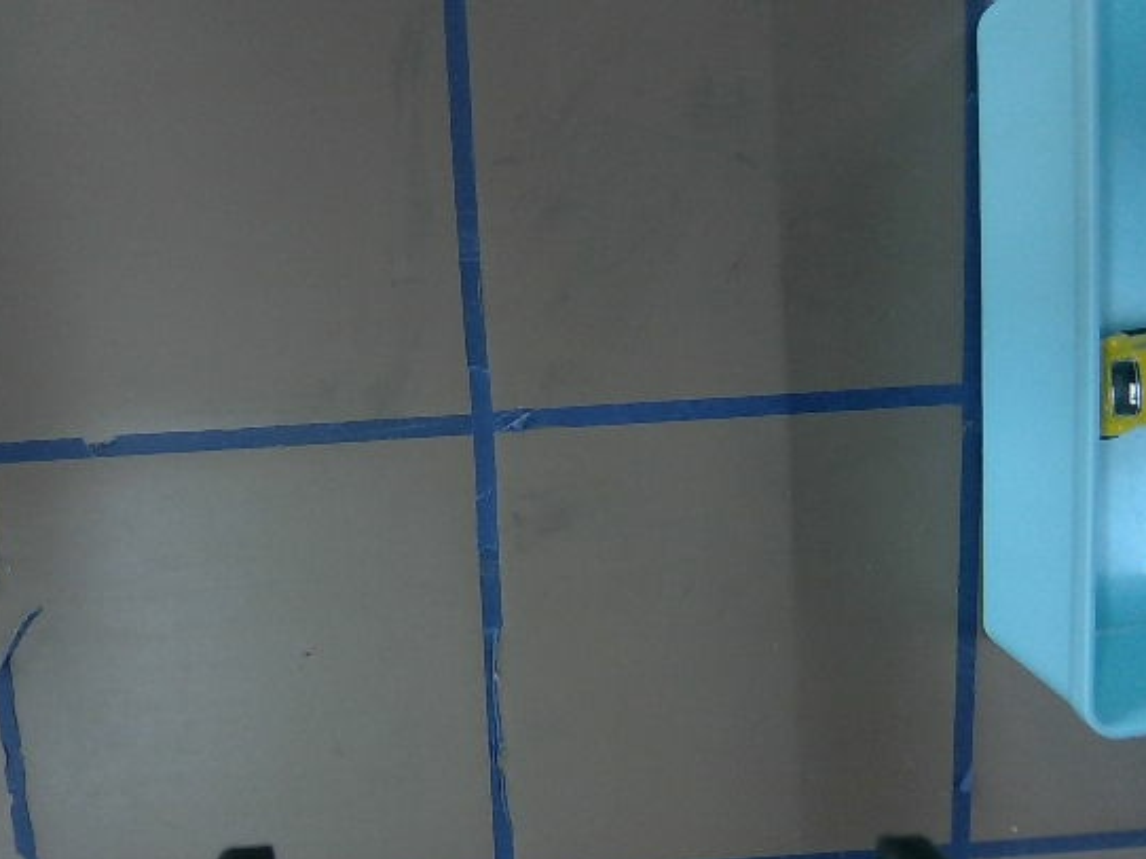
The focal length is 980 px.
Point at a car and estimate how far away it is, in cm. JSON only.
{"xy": [1134, 371], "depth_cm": 44.0}
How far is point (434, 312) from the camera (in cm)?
46.4
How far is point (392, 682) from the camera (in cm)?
49.5
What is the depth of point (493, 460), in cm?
47.6
